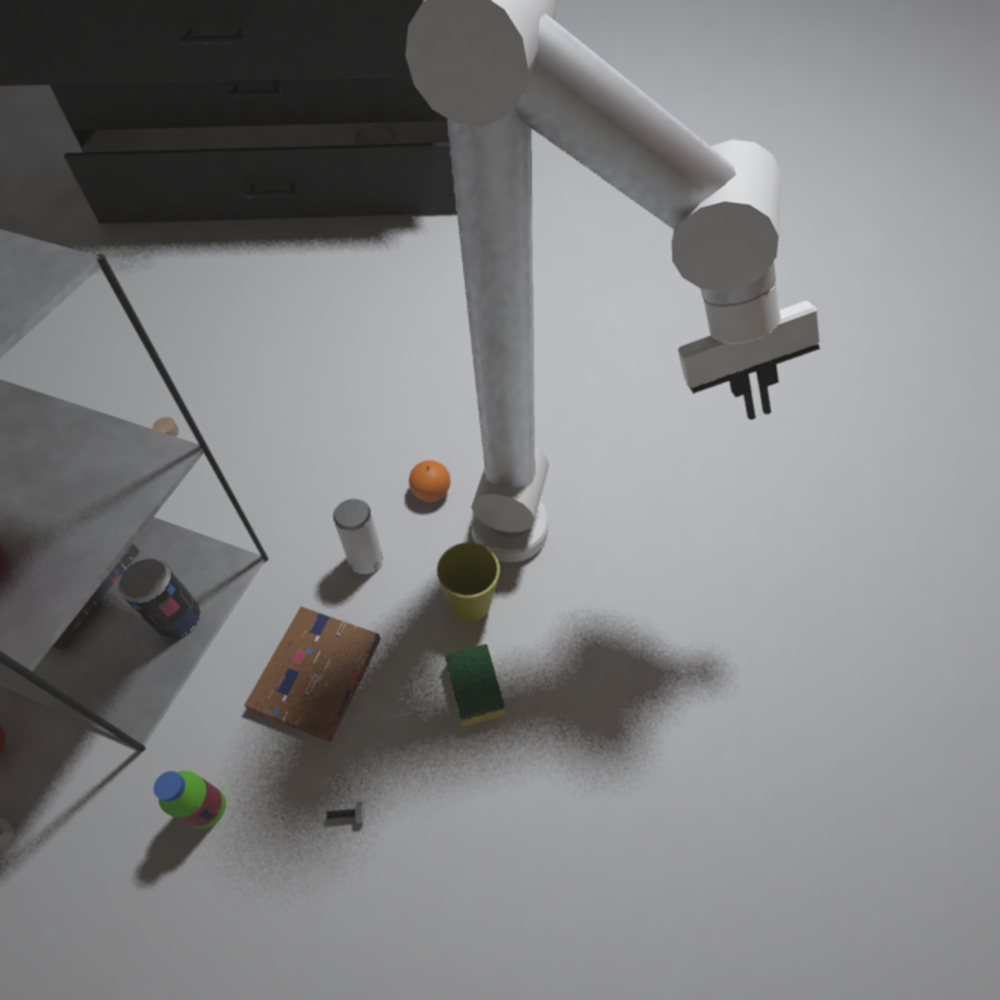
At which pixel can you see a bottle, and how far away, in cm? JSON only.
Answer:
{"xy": [190, 798], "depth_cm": 79.3}

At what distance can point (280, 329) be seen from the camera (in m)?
1.370

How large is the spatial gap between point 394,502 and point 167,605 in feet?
1.207

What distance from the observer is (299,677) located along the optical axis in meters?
0.952

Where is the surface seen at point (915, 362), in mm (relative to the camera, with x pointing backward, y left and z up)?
(-1325, -787, 260)

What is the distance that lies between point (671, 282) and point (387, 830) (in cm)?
115.5

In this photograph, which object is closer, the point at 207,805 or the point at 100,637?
the point at 207,805

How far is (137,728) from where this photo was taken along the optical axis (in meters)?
0.925

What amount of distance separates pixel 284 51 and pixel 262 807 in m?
1.211

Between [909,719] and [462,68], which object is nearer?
[462,68]

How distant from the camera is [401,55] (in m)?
1.227

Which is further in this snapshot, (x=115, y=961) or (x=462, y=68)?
(x=115, y=961)

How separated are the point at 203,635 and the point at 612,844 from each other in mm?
622

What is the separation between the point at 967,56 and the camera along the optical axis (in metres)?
2.029

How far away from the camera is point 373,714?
0.945 meters

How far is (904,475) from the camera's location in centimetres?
117.5

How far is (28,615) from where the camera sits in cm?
72.3

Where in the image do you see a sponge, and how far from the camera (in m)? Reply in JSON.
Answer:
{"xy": [475, 685], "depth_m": 0.932}

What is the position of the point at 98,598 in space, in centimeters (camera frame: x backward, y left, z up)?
(-102.6, 58.8, -14.4)
